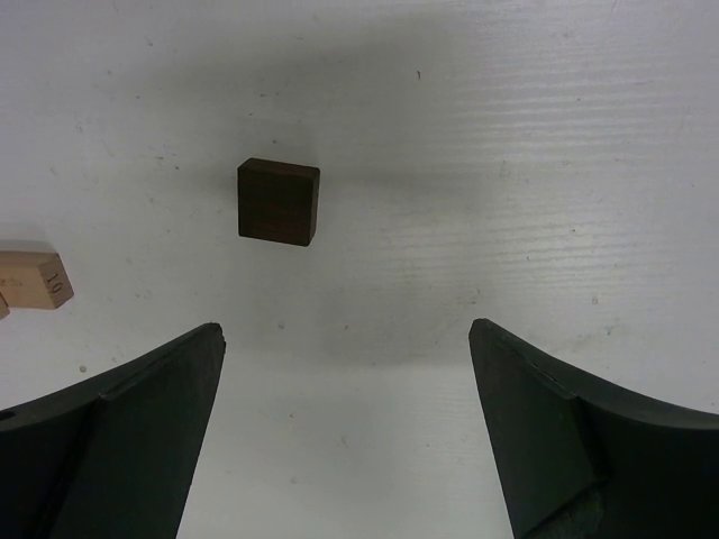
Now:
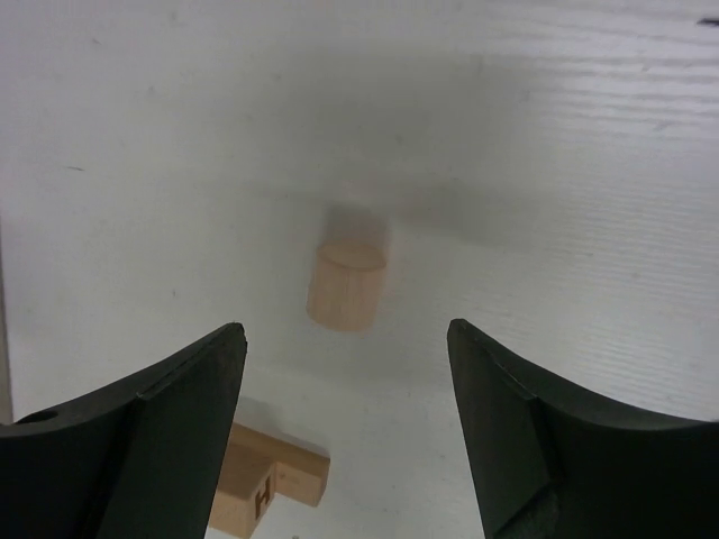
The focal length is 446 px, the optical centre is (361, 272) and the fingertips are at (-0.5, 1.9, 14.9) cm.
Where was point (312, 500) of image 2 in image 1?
[48, 302]
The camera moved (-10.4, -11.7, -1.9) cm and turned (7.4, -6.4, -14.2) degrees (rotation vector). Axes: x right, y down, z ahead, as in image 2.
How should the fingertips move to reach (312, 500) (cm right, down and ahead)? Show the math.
Match in image 1: (48, 302)
Lens distortion: small
With the camera's turn undone = (48, 302) rotated by (-7.4, 6.4, 14.2) degrees = (111, 288)
Shift in y = 288 - 500 = -212 px
Pixels from centre = 288 - 272 = 16 px
Depth = (focal length · move down - pixels from centre · move ahead) / shift = (446 · (-11.7) - 16 · (-1.9)) / (-212) = (-5218.2 - (-30.4)) / (-212) = -5187.8 / (-212) = 24.5 cm
Right of the camera = (x - centre x) · depth / focal length = (312 - 361) · 24.5 / 446 = -2.7 cm
Down from the camera = (y - centre y) · depth / focal length = (500 - 272) · 24.5 / 446 = 12.5 cm
From the fingertips = (right, down, depth) - fingertips = (-2.7, 12.5, 24.5) - (-0.5, 1.9, 14.9) = (-2.2, 10.6, 9.6) cm
If I closed now, would that point be between the fingertips? no
